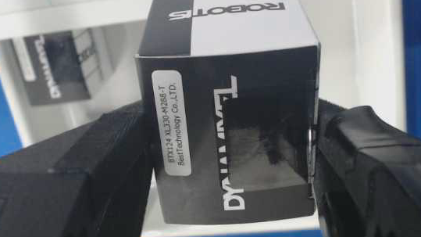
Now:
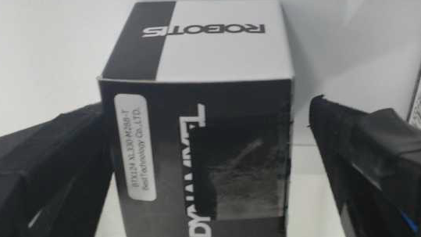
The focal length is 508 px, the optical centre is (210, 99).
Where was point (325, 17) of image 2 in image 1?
out of view
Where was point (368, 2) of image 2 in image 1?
out of view
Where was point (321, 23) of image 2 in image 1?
out of view
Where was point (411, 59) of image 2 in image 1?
out of view
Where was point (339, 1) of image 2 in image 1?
out of view
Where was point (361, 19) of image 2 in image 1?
out of view
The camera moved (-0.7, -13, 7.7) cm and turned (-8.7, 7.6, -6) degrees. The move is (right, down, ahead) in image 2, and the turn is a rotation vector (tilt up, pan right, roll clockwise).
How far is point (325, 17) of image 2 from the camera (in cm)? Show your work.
Same point in image 1: out of view, so can't triangulate
Estimated depth: about 17.0 cm
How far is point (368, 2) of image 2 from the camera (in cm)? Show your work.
Same point in image 1: out of view, so can't triangulate
Estimated depth: about 16.7 cm
